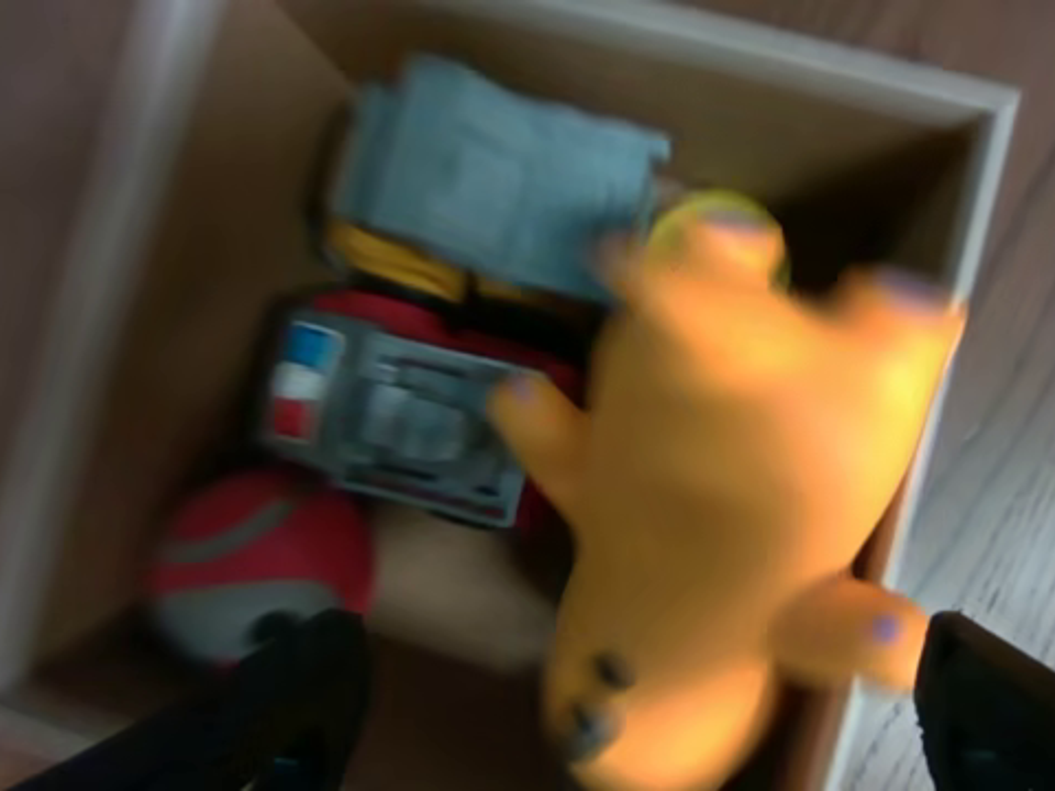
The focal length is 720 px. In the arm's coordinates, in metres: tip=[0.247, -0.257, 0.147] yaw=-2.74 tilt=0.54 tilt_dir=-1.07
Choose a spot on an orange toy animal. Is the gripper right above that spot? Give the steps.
Orange toy animal: pixel (722, 475)
Spot straight below the gripper: (641, 584)
Error right in the image ~ 0.015 m
Error up in the image ~ 0.022 m
Image right, in the arm's axes = (cos(yaw), sin(yaw)) = (cos(-2.74), sin(-2.74)) = (-0.920, -0.391)
Image up, in the arm's axes = (-sin(yaw), cos(yaw)) = (0.391, -0.920)
Move = error right * image right + error up * image up = 0.015 * (-0.920, -0.391) + 0.022 * (0.391, -0.920) = (-0.005, -0.026) m
New position = tip + move = (0.247, -0.257) + (-0.005, -0.026) = (0.242, -0.283) m
Distance to move = sqrt((-0.005)**2 + (-0.026)**2) = 0.026 m
Lined up (within 0.02 m)? 0.026 >= 0.02, so no
